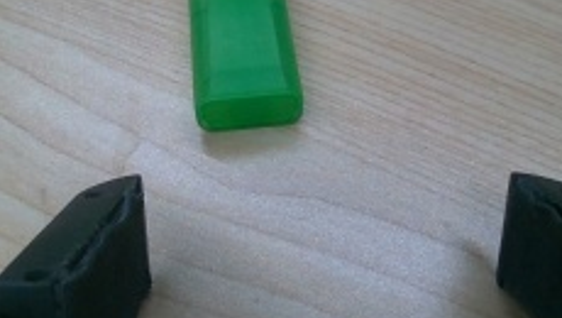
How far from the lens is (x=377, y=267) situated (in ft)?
0.362

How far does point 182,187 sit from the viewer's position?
0.391 ft

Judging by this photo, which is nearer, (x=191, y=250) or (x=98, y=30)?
(x=191, y=250)

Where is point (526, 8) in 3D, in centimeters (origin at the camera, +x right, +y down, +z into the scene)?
(6.8, -4.2, 14.8)

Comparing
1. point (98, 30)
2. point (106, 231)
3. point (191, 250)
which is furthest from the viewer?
point (98, 30)

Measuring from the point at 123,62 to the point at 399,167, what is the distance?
0.074 meters

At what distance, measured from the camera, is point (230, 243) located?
113 mm

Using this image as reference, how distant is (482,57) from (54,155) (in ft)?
0.358

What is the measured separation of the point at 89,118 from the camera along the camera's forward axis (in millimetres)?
128

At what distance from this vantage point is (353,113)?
130mm

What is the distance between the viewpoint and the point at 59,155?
12.3cm

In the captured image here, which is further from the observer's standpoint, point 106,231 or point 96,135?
point 96,135

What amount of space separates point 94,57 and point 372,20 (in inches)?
2.93

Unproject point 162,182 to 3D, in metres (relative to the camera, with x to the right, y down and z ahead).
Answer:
(-0.027, 0.005, 0.120)

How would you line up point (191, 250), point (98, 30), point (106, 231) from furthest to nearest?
1. point (98, 30)
2. point (191, 250)
3. point (106, 231)

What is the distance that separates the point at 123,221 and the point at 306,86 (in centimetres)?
6.8

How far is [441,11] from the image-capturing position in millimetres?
147

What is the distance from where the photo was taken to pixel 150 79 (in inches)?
5.27

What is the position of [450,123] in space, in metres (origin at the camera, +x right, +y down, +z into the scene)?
(0.041, -0.009, 0.129)

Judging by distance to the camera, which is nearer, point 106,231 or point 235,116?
point 106,231

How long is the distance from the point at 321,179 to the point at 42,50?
0.081 m

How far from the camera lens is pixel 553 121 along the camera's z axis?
0.423 feet
